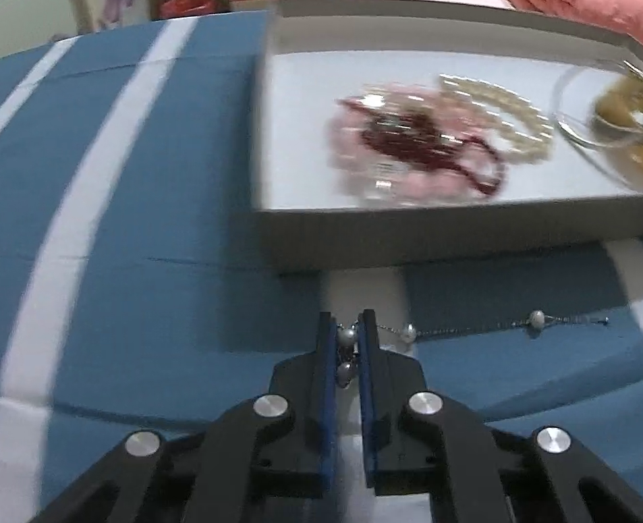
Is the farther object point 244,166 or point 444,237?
point 244,166

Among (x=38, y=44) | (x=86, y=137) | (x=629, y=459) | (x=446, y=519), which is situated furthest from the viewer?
(x=38, y=44)

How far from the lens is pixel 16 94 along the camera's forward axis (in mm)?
256

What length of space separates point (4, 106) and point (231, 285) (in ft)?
0.906

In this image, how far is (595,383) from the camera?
0.408 feet

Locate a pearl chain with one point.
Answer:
(534,321)

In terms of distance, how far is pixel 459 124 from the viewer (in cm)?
19.5

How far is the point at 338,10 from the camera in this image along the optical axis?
25.4cm

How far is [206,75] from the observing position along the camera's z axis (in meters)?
0.247

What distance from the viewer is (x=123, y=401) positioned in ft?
0.411

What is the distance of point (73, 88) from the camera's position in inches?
9.87

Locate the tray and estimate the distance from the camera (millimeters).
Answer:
(517, 232), 145 millimeters

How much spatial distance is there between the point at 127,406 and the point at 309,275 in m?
0.082

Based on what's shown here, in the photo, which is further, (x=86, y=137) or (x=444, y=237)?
(x=86, y=137)

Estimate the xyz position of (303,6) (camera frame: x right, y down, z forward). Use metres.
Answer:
(-0.015, -0.178, 0.251)

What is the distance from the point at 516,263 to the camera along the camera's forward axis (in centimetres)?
15.7

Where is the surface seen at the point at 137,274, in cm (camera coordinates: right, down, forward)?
(-7.4, 0.6, 15.6)

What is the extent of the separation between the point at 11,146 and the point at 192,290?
0.190 meters

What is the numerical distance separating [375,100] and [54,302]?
0.181 metres
